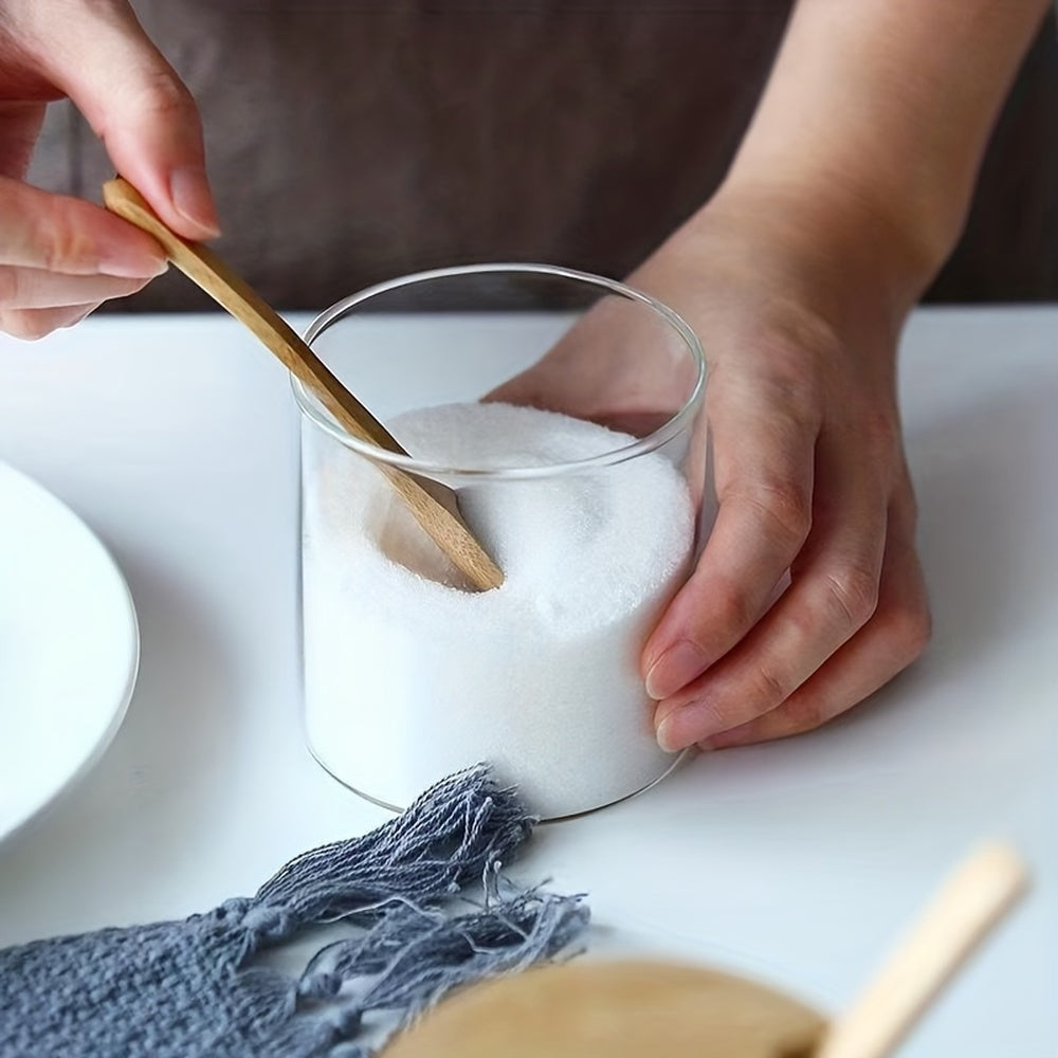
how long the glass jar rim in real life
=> about 8.5 centimetres
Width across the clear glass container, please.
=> about 8.2 centimetres
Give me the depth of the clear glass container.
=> about 54.7 centimetres
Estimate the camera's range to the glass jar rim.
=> about 52.8 centimetres
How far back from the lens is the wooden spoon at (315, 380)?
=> about 55.1 centimetres
